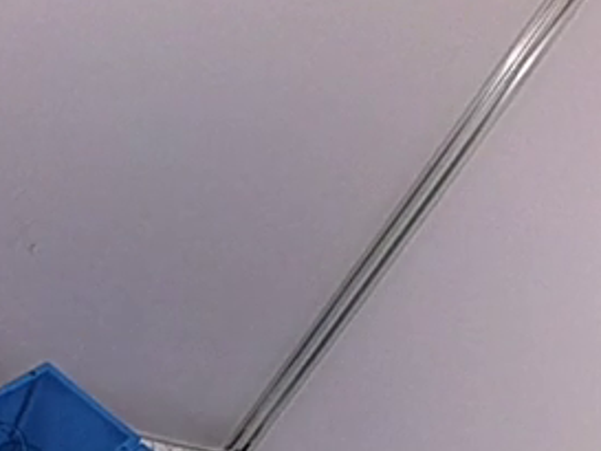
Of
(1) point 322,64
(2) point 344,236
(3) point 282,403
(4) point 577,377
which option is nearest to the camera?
(4) point 577,377

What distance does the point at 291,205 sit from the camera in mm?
997

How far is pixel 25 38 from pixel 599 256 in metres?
0.669

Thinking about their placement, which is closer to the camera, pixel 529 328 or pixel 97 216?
pixel 529 328

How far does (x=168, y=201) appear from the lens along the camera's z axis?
3.071 feet

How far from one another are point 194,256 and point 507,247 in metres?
0.403

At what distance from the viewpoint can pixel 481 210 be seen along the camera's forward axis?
0.938 meters

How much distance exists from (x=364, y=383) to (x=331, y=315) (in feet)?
0.423

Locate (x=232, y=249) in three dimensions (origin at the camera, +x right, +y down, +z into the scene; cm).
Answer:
(-9.1, 3.2, 100.1)

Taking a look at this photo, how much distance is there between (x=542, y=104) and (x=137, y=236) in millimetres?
542

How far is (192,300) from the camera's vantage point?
3.348 ft

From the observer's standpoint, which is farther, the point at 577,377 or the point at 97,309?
the point at 97,309

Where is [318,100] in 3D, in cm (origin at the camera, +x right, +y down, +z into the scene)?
(2.1, -15.7, 93.1)

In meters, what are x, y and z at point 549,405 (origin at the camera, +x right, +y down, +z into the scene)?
(0.262, 0.187, 0.744)

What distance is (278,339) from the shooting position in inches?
43.56

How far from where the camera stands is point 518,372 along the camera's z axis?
0.796 meters

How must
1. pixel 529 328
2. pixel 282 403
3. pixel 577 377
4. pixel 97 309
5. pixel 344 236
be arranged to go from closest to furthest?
pixel 577 377
pixel 529 328
pixel 97 309
pixel 344 236
pixel 282 403

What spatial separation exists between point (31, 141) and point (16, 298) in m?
0.219

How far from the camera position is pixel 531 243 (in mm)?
852

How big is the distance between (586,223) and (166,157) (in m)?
0.499

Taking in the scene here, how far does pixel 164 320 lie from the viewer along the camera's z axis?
3.360ft

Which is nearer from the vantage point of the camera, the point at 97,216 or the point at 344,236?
the point at 97,216

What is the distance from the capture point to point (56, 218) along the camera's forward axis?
897 mm
